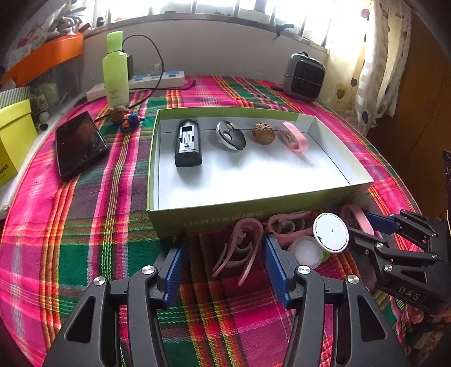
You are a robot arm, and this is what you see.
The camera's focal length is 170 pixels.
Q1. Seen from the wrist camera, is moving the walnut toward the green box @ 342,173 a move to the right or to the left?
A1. right

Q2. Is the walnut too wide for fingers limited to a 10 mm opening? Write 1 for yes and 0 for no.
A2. 1

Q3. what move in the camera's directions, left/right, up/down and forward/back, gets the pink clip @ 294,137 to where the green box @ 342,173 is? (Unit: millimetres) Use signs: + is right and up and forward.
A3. [76, -45, 0]

